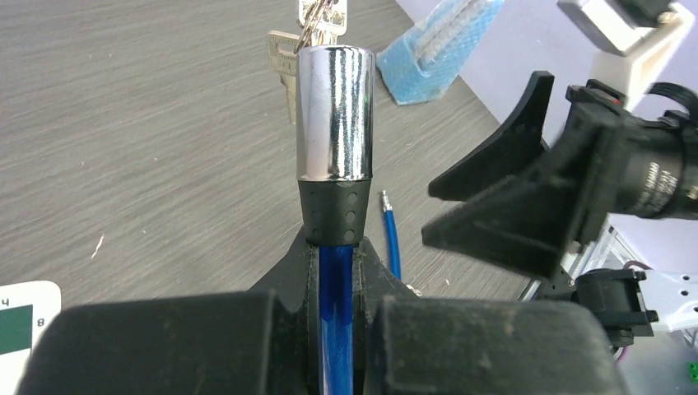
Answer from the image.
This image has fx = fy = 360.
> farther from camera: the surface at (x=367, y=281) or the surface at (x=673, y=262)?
The surface at (x=673, y=262)
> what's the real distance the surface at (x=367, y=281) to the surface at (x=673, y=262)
82.7 centimeters
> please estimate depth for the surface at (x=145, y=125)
42.1 centimeters
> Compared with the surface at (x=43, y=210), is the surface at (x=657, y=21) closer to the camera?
Yep
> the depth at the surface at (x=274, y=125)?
49.5 centimeters
